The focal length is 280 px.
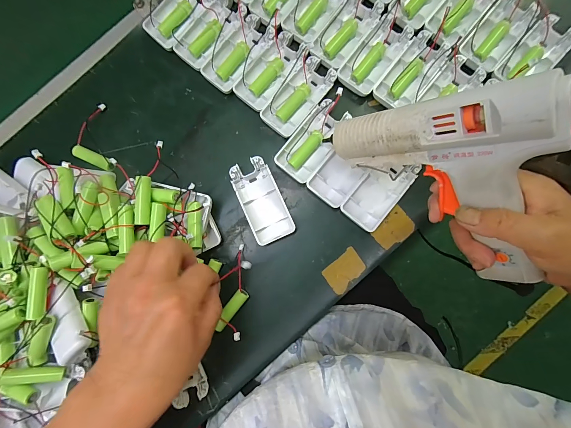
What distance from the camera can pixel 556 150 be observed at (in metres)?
0.176

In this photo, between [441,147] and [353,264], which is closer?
[441,147]

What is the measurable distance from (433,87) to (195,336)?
0.350m

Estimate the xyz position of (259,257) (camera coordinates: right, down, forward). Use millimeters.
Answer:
(-30, 50, 324)

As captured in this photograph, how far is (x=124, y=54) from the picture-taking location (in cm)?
35.3

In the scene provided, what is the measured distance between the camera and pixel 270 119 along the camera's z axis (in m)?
0.331

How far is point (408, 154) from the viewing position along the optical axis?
0.242 metres

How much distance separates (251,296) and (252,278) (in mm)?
20

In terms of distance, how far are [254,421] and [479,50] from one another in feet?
1.391

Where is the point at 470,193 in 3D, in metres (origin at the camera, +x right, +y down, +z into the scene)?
(0.146, -0.016, 0.224)

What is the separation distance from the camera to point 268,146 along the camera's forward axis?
33.4cm

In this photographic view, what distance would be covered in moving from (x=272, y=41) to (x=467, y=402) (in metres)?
0.386

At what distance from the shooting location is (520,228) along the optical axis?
19.7cm

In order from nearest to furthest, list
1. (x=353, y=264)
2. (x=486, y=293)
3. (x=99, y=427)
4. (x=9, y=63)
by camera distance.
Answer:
(x=99, y=427)
(x=353, y=264)
(x=9, y=63)
(x=486, y=293)

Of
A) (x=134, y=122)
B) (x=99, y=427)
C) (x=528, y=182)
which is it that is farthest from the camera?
(x=134, y=122)

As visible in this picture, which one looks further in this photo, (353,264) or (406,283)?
(406,283)

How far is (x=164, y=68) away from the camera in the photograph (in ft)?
1.140

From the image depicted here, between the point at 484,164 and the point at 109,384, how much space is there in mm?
306

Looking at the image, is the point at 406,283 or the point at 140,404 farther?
the point at 406,283

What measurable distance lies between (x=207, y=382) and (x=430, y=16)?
47.2 centimetres

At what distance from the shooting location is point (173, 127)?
0.345 metres

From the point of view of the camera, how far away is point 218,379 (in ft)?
1.026

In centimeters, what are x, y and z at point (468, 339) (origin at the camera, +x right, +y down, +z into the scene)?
(63.5, 43.7, 98.3)
